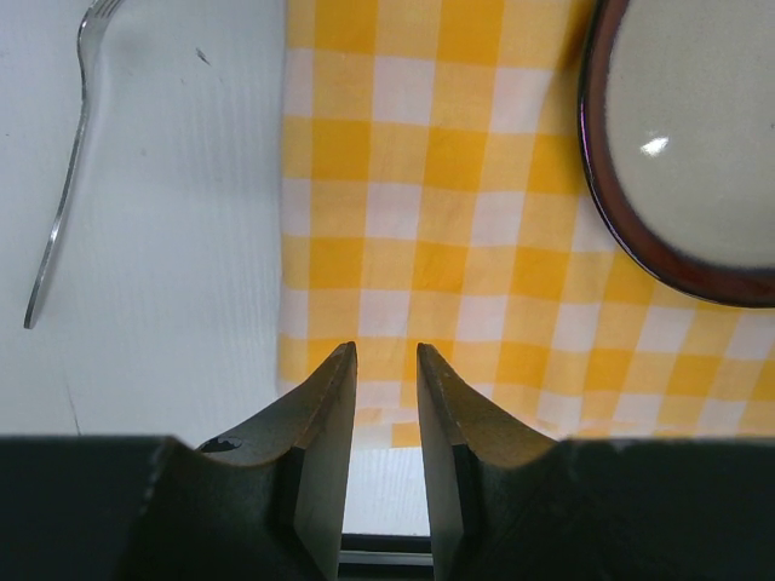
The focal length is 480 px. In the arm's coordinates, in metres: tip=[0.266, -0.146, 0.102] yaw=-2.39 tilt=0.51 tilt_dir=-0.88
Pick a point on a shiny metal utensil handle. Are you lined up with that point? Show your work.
Shiny metal utensil handle: pixel (46, 260)
Going straight down, the gripper lands at: (381, 270)
Offset right in the image ≈ -0.160 m
Offset up in the image ≈ 0.004 m
Image right, in the arm's axes = (cos(yaw), sin(yaw)) = (cos(-2.39), sin(-2.39)) = (-0.731, -0.683)
Image up, in the arm's axes = (-sin(yaw), cos(yaw)) = (0.683, -0.731)
Move = offset right × image right + offset up × image up = -0.160 × (-0.731, -0.683) + 0.004 × (0.683, -0.731) = (0.120, 0.106) m
New position = tip + move = (0.266, -0.146) + (0.120, 0.106) = (0.386, -0.040) m
Distance to move = √(0.120² + 0.106²) = 0.160 m
Lined up (within 0.02 m)? 0.160 ≥ 0.02, so no
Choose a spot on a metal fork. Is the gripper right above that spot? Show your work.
Metal fork: pixel (87, 27)
Going straight down, the gripper lands at: (381, 270)
Offset right in the image ≈ -0.117 m
Offset up in the image ≈ 0.102 m
Image right, in the arm's axes = (cos(yaw), sin(yaw)) = (cos(-2.39), sin(-2.39)) = (-0.731, -0.683)
Image up, in the arm's axes = (-sin(yaw), cos(yaw)) = (0.683, -0.731)
Move = offset right × image right + offset up × image up = -0.117 × (-0.731, -0.683) + 0.102 × (0.683, -0.731) = (0.155, 0.005) m
New position = tip + move = (0.266, -0.146) + (0.155, 0.005) = (0.421, -0.141) m
Distance to move = √(0.155² + 0.005²) = 0.155 m
Lined up (within 0.02 m)? 0.155 ≥ 0.02, so no
